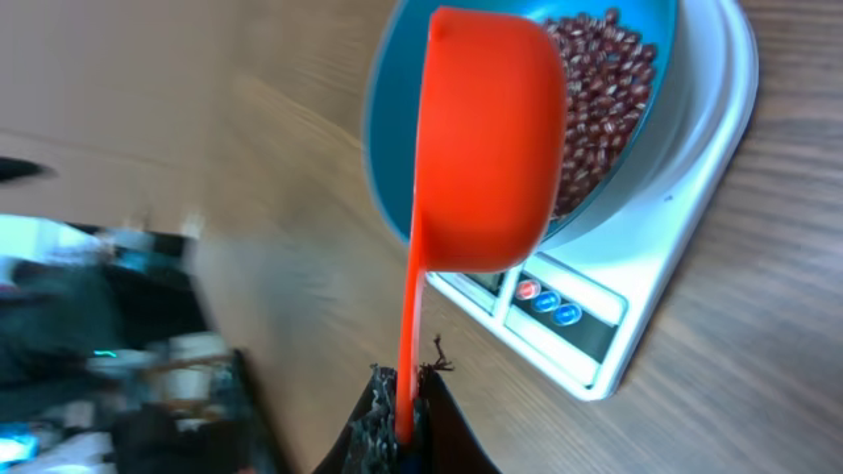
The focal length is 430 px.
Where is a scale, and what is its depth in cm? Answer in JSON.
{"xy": [567, 307], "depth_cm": 23.5}
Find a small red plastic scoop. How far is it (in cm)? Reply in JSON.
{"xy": [493, 83], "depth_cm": 8.6}
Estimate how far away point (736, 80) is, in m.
0.18
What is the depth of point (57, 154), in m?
0.74
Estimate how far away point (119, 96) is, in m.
0.76
